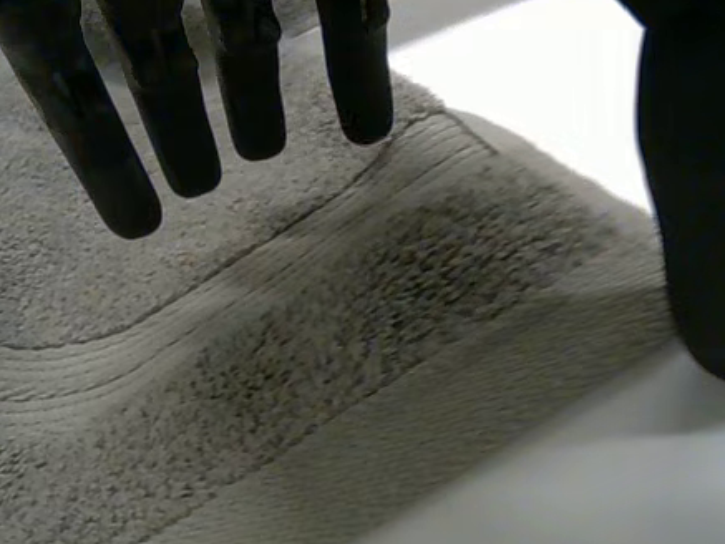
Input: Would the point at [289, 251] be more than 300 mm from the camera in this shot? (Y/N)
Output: N.
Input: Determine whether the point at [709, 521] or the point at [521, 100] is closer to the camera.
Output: point at [709, 521]
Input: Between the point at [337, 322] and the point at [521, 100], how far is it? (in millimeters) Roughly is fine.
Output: 115
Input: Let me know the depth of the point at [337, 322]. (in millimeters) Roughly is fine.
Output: 150
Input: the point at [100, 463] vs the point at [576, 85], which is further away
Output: point at [576, 85]
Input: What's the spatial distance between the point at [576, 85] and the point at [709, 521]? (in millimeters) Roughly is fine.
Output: 162
